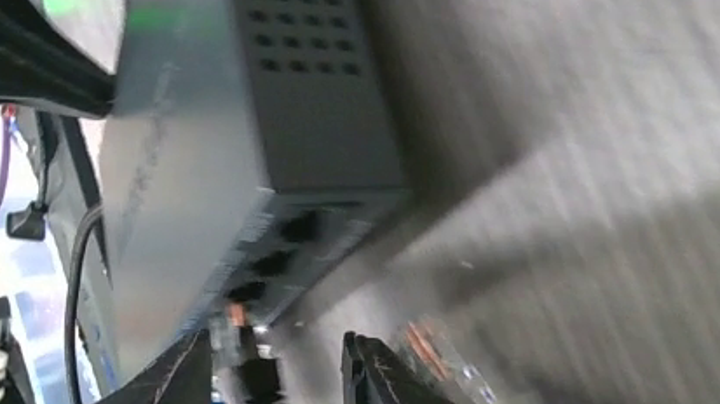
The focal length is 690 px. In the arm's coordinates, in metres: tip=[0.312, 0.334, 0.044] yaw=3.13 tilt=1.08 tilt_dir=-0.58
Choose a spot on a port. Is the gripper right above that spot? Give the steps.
Port: pixel (300, 230)
Spot straight below the gripper: (387, 319)
Gap right in the image ~ 0.008 m (as if seen from straight overhead; perspective puts the point's pixel left of the landing spot)
Gap up in the image ~ 0.030 m
Image right, in the arm's axes = (cos(yaw), sin(yaw)) = (cos(3.13), sin(3.13)) = (-1.000, 0.012)
Image up, in the arm's axes = (-sin(yaw), cos(yaw)) = (-0.012, -1.000)
Move = gap right * image right + gap up * image up = 0.008 * (-1.000, 0.012) + 0.030 * (-0.012, -1.000) = (-0.008, -0.030) m
Goal = tip + move = (0.312, 0.334) + (-0.008, -0.030) = (0.304, 0.304) m
Length of the move = sqrt((-0.008)**2 + (-0.030)**2) = 0.031 m
Lined up (within 0.02 m)? 0.031 >= 0.02, so no
